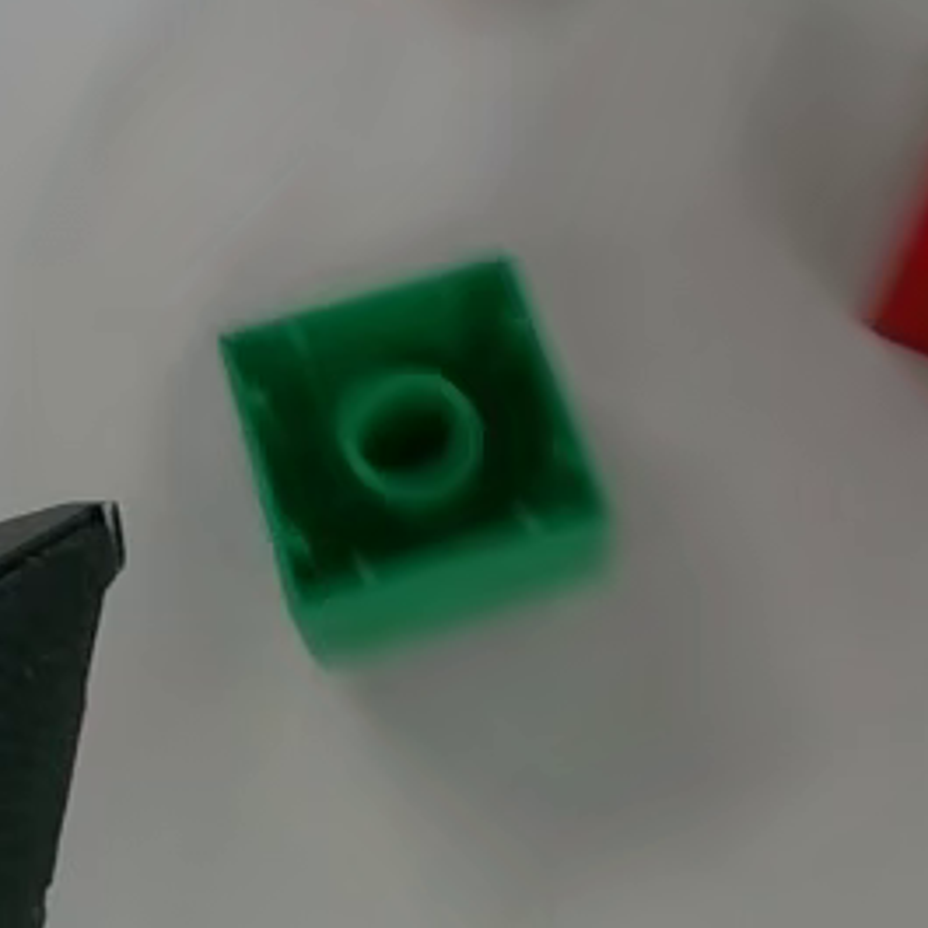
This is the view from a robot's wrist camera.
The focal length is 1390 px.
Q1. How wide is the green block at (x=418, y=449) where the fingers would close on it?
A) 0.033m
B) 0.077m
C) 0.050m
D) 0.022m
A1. A

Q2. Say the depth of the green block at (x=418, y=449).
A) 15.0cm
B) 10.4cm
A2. A

